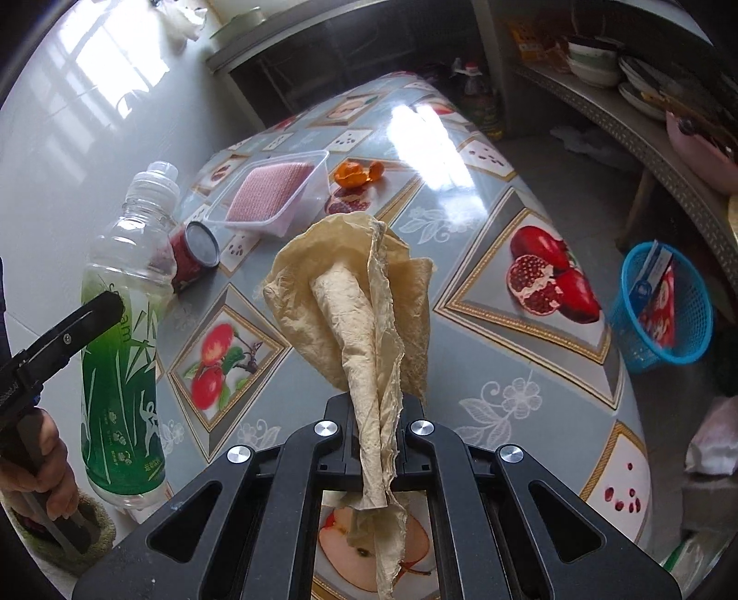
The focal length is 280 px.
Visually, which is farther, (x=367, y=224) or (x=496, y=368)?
(x=496, y=368)

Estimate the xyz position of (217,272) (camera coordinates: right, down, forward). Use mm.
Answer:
(-182, -35, 285)

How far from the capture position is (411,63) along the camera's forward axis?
0.983m

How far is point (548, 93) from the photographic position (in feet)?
2.234

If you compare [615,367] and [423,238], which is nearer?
[615,367]

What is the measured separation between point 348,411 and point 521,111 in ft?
3.781

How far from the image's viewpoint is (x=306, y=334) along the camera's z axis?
4.33 inches

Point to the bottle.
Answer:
[127, 323]

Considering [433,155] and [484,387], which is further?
[433,155]

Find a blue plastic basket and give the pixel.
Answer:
(664, 309)

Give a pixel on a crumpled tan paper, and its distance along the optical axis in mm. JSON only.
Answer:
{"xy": [360, 314], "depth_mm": 97}

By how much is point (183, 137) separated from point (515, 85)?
3.553ft

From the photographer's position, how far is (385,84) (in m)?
0.419

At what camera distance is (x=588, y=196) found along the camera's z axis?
2.189 feet

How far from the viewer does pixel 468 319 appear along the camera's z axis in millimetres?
158

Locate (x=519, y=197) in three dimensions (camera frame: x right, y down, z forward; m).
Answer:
(0.107, -0.080, 0.185)

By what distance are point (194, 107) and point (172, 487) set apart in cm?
100.1

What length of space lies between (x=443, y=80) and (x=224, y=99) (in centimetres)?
86.7

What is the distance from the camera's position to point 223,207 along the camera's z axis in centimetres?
37.0

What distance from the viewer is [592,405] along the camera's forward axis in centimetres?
10.6

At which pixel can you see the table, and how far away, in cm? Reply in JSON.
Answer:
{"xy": [508, 346], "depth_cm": 14.1}
